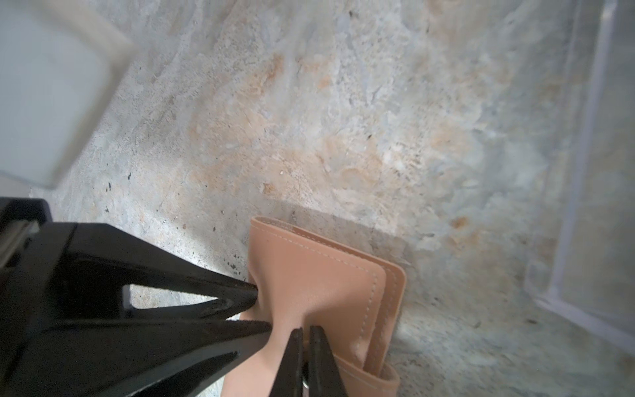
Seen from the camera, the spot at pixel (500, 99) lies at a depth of 7.8 cm.
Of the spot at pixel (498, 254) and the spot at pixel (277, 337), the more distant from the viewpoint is the spot at pixel (277, 337).
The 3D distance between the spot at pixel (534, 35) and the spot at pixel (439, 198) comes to 5.6 cm.
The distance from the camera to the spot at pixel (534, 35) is 7.3 cm.
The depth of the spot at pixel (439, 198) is 8.8 cm.
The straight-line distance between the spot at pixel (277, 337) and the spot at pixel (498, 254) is 10.4 cm.
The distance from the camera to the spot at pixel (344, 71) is 10.7 cm.
